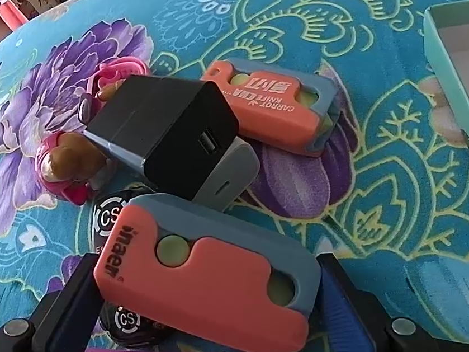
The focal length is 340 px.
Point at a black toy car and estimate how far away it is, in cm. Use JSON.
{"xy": [126, 322], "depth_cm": 12.2}
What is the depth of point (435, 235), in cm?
10.6
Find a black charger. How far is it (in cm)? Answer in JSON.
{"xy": [168, 128], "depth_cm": 11.4}
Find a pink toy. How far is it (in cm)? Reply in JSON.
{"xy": [65, 168], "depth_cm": 15.7}
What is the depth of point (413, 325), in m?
0.07
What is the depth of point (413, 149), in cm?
12.7
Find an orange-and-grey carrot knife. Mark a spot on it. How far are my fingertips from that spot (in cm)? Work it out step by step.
Where the fingertips would meet: pixel (208, 264), depth ≈ 12.9 cm
Orange-and-grey carrot knife: pixel (207, 277), depth ≈ 9.9 cm
Forward = object depth − fingertip depth = 9.9 − 12.9 = -3.0 cm
Right of the fingertips ≈ -0.1 cm
Down from the fingertips ≈ -0.5 cm
Total distance = √(forward² + right² + down²) = √((-3.0)² + (-0.1)² + (-0.5)²) = 3.0 cm
